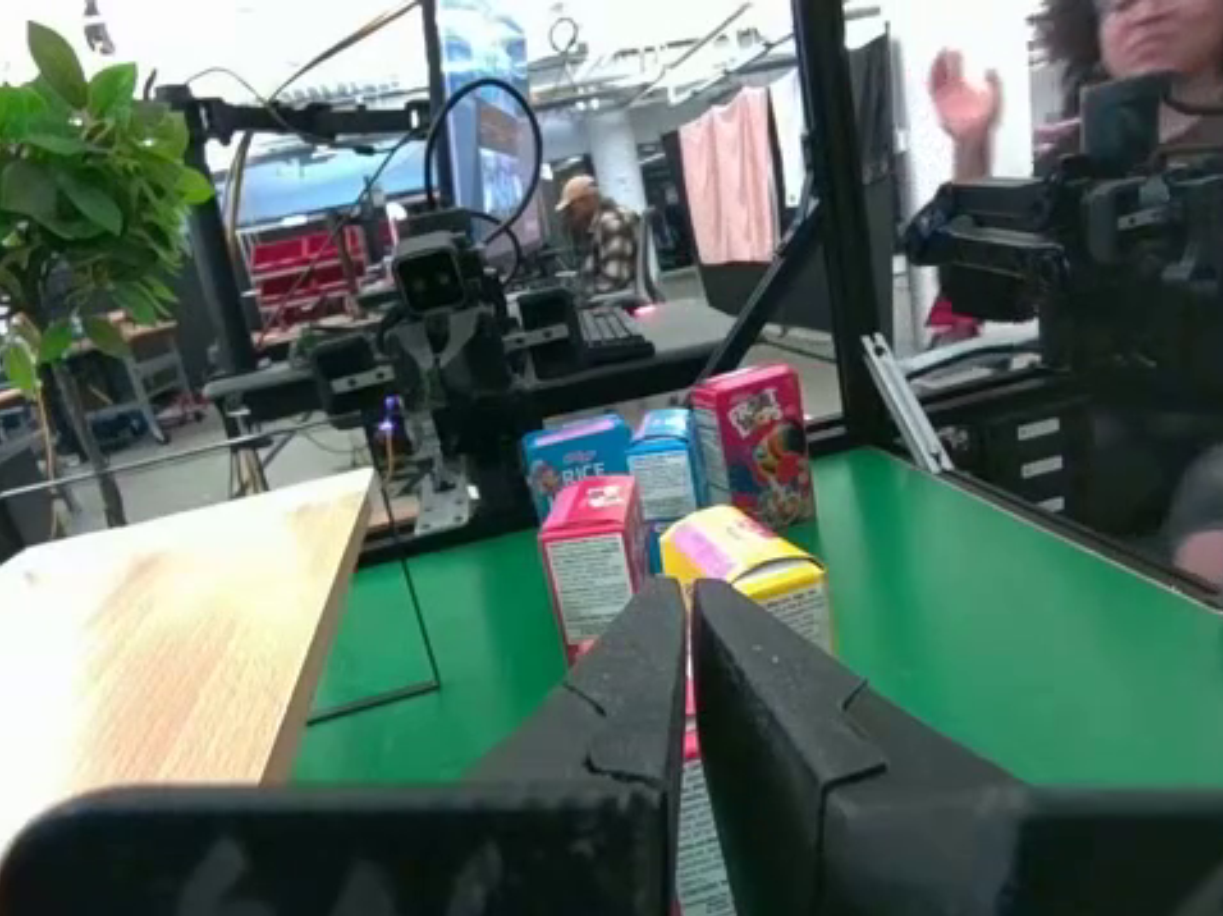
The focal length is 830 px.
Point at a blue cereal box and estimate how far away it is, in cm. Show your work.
Pixel: (663, 464)
Edges: (630, 470), (696, 460)
Apparent span = √((696 − 630)² + (470 − 460)²) = 67 px
Actual span ≈ 4.0 cm
Depth = focal length × actual span / apparent span = 830 × 4.0 / 67 = 49.6 cm
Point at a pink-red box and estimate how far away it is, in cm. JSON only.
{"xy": [589, 538], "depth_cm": 38.9}
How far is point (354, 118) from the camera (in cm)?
122.3
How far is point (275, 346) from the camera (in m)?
1.266
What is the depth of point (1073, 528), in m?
0.550
